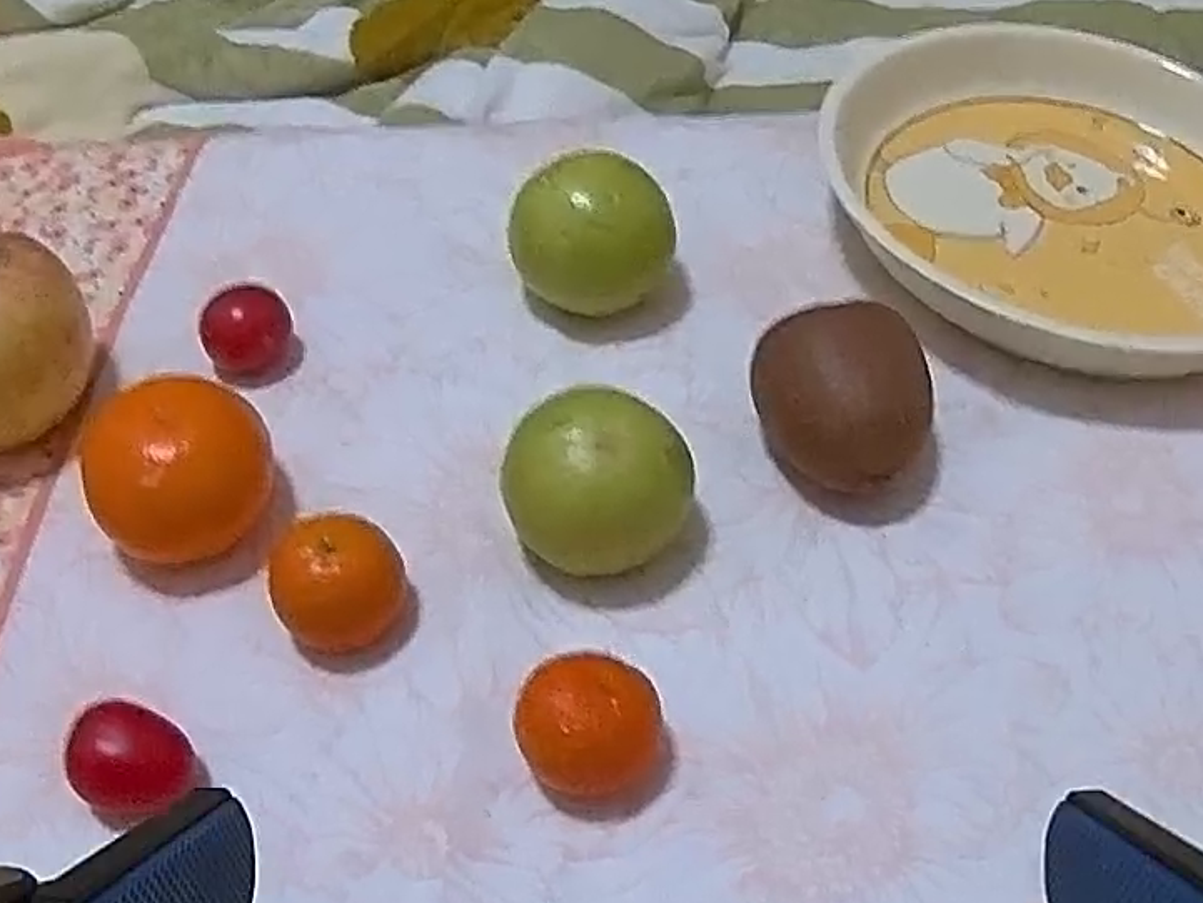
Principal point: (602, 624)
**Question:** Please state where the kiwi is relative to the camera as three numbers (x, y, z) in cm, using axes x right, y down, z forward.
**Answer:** (5.8, -3.6, 35.3)

